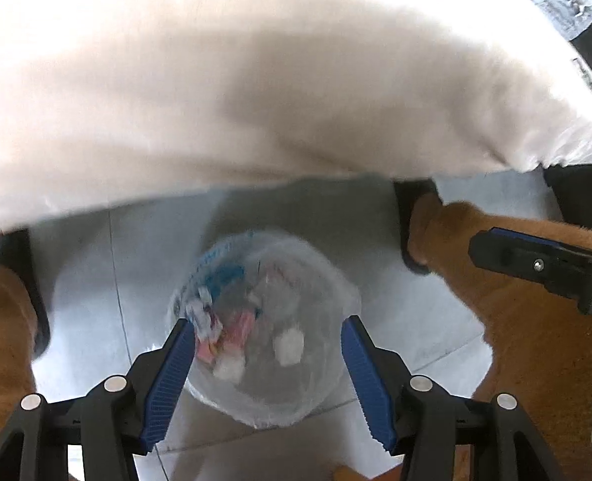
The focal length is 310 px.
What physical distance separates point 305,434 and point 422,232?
44.1 cm

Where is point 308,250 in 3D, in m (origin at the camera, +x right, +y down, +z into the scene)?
(0.017, 0.013, 0.409)

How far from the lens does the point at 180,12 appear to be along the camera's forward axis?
0.307ft

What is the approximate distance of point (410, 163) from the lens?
0.289m

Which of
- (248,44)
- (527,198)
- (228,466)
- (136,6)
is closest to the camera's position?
(136,6)

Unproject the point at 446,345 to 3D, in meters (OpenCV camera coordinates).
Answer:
(0.348, 0.235, 0.617)

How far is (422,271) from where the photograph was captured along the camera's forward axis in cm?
63.6

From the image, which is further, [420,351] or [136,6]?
[420,351]

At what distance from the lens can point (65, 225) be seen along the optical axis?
0.466 metres

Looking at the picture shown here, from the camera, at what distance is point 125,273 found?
0.479 meters

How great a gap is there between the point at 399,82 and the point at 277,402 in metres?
0.388

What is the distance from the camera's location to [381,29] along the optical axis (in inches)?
5.04

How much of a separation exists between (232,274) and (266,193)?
188mm

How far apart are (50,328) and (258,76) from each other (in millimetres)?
550

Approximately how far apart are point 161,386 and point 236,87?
140 millimetres

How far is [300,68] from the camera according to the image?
0.143 meters

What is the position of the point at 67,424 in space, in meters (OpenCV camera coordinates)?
(-0.058, 0.048, 0.053)

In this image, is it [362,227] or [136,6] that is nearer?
[136,6]

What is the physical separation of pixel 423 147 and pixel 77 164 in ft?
0.920

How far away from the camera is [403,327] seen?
0.600m

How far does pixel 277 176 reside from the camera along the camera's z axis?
0.831 feet

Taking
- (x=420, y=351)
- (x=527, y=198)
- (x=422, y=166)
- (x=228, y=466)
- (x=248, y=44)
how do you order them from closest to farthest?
(x=248, y=44) < (x=422, y=166) < (x=228, y=466) < (x=420, y=351) < (x=527, y=198)

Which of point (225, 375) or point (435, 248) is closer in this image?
point (225, 375)
